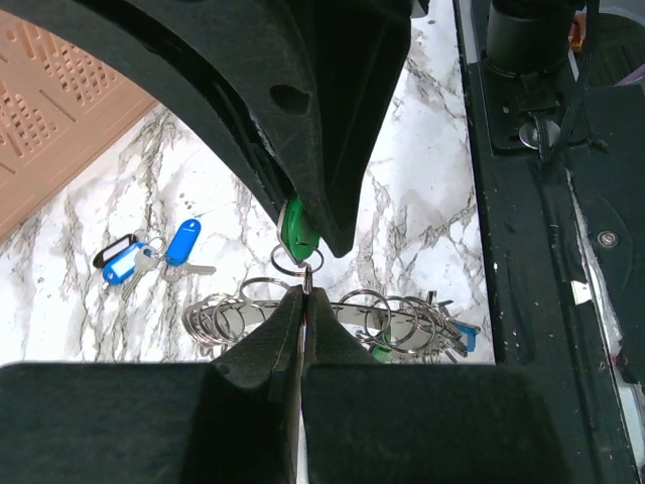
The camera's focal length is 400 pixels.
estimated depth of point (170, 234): 374 mm.
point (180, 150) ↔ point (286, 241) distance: 346 mm.
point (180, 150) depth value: 421 mm.
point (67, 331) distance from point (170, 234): 127 mm.
